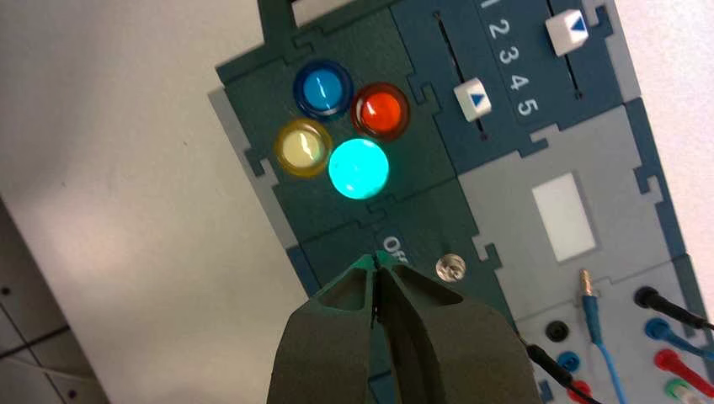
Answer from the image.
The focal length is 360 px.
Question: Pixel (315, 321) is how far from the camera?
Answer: About 80 mm

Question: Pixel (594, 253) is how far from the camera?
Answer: About 212 mm

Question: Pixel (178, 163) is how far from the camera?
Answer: About 292 mm

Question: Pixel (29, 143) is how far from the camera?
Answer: About 293 mm

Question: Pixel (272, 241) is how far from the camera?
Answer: About 301 mm

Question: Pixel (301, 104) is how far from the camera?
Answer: About 194 mm

